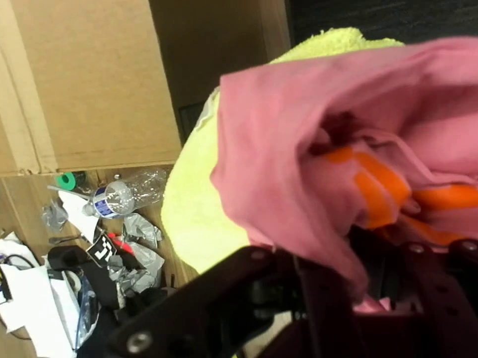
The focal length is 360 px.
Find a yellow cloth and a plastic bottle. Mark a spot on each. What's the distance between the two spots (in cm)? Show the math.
Yellow cloth: at (206, 236), depth ≈ 22.1 cm
Plastic bottle: at (128, 194), depth ≈ 67.6 cm
Offset across the image ≈ 20.5 cm
Depth offset = 67.6 - 22.1 = 45.5 cm
Straight-line distance = √(offset across the image² + depth offset²) = √(20.5² + 45.5²) = 49.9 cm
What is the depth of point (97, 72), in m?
0.326
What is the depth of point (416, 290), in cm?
9.5
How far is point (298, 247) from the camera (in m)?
0.119
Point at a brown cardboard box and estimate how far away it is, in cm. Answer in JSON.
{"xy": [56, 100], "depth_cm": 35.4}
